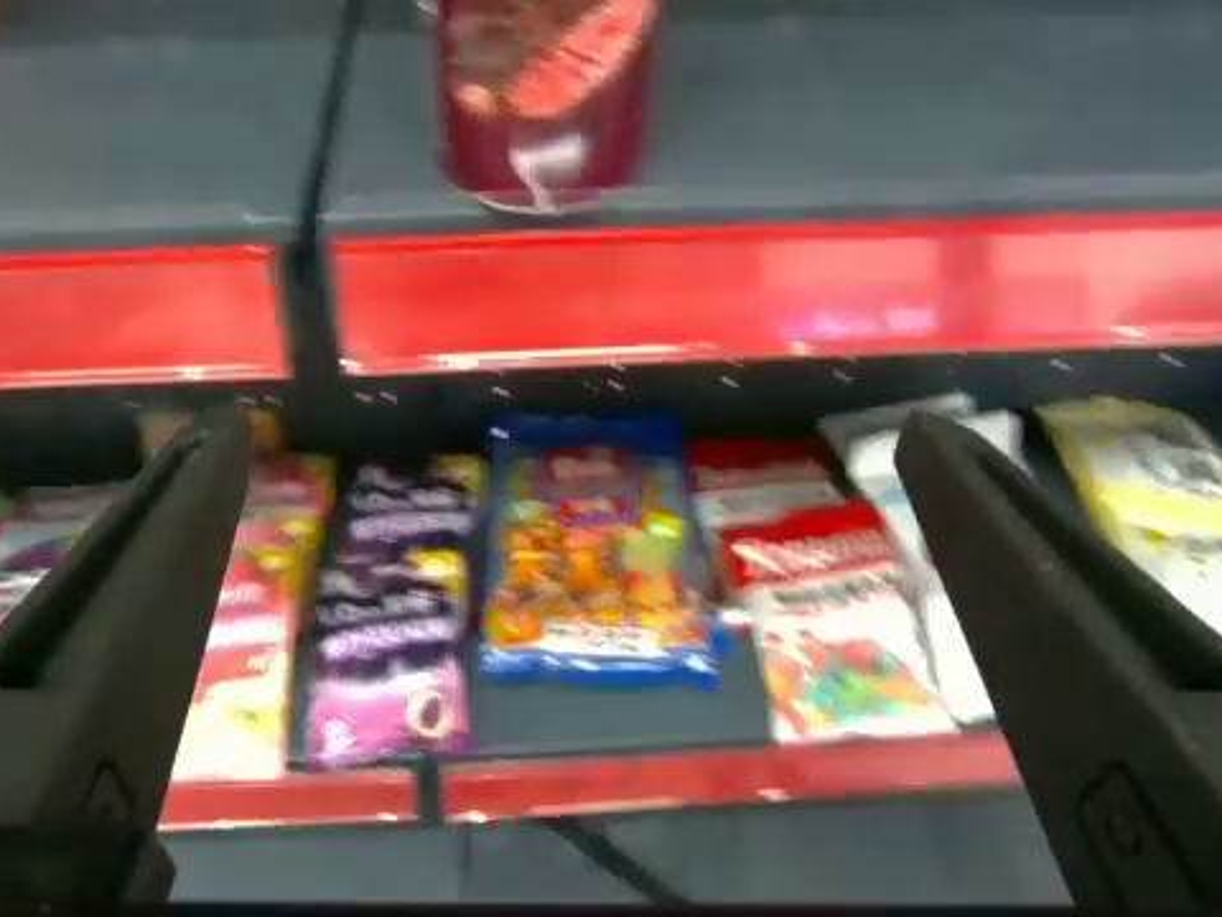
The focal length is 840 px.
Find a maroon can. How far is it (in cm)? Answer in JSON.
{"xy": [538, 59], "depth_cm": 21.7}
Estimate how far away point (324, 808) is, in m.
0.569
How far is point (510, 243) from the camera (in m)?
0.244
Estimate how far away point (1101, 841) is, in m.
0.084
